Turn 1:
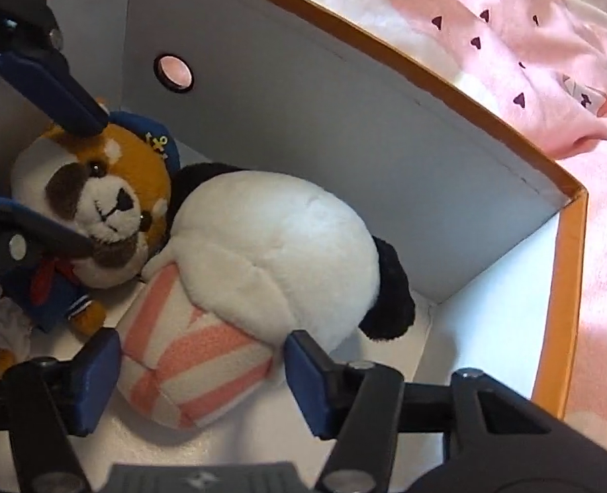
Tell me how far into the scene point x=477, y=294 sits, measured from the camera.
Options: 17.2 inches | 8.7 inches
8.7 inches
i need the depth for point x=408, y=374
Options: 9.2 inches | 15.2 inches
9.2 inches
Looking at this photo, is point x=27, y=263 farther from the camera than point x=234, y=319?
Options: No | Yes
No
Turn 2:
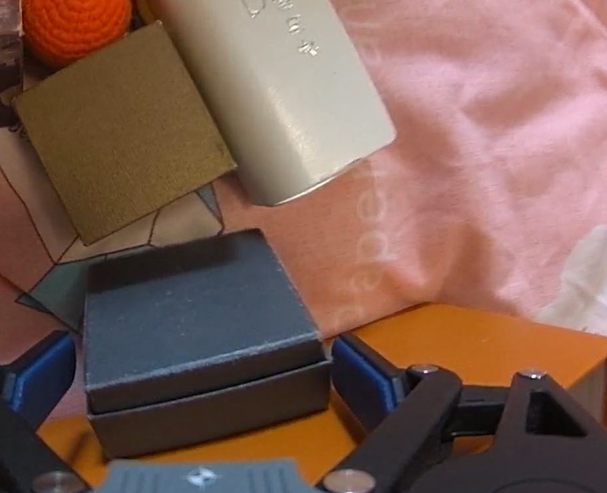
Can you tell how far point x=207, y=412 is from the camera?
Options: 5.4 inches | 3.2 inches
5.4 inches
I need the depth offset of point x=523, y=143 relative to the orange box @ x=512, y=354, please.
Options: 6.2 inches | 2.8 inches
2.8 inches
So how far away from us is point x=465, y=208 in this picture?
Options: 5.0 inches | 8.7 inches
8.7 inches
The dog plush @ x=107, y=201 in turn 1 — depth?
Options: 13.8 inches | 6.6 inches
6.6 inches
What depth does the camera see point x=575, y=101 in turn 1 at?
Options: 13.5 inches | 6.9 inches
13.5 inches
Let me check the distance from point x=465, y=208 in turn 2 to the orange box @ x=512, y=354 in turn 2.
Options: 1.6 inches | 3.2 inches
3.2 inches
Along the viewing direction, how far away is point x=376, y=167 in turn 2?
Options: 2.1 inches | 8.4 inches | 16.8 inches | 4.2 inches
8.4 inches
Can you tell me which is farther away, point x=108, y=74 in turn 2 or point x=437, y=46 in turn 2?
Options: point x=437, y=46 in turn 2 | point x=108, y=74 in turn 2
point x=437, y=46 in turn 2
